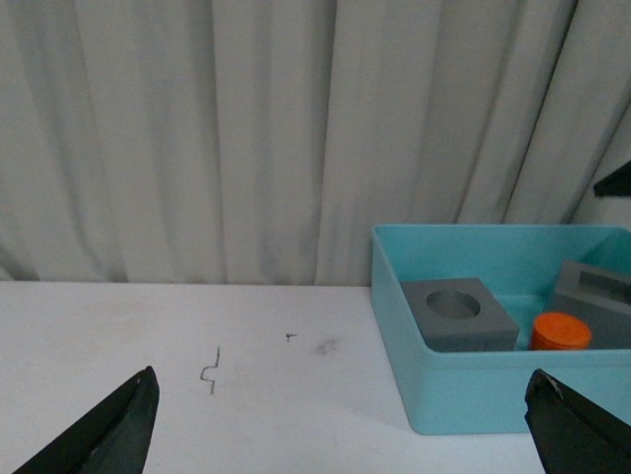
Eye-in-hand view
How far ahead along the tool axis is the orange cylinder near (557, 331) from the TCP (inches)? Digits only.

10.4

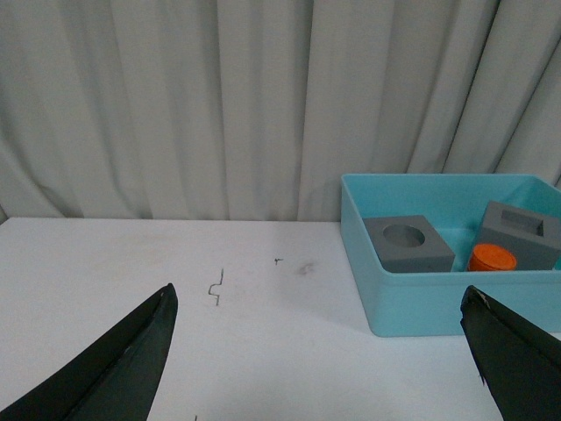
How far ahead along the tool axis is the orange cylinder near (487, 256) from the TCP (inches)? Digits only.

10.4

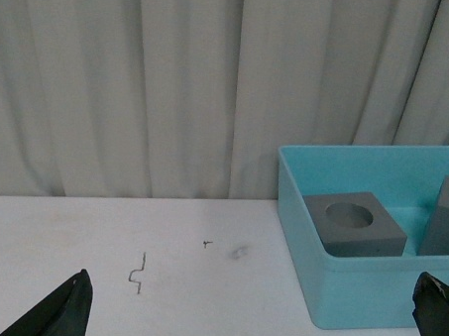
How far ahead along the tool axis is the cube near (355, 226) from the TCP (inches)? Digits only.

11.2

